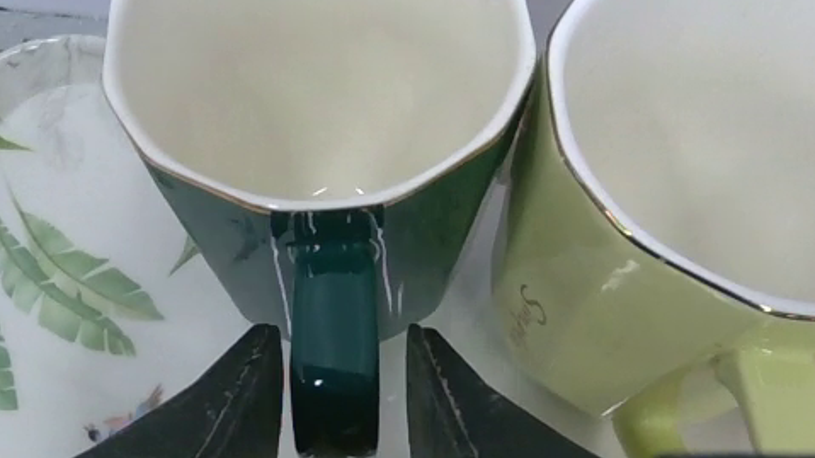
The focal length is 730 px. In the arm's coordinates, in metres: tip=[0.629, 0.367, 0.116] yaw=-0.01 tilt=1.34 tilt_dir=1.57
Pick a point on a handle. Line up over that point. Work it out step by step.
Handle: pixel (336, 291)
Going straight down, the gripper lands at: (317, 341)
Offset right in the picture ≈ 0.005 m
Offset up in the picture ≈ 0.000 m
Picture right, in the arm's axes = (cos(yaw), sin(yaw)) = (cos(-0.01), sin(-0.01)) = (1.000, -0.010)
Picture up, in the arm's axes = (-sin(yaw), cos(yaw)) = (0.010, 1.000)
Move = offset right × picture right + offset up × picture up = 0.005 × (1.000, -0.010) + 0.000 × (0.010, 1.000) = (0.005, 0.000) m
New position = tip + move = (0.629, 0.367) + (0.005, 0.000) = (0.634, 0.367) m
Distance to move = √(0.005² + 0.000²) = 0.005 m
Lined up before moving (within 0.02 m)? 0.005 < 0.02, so yes
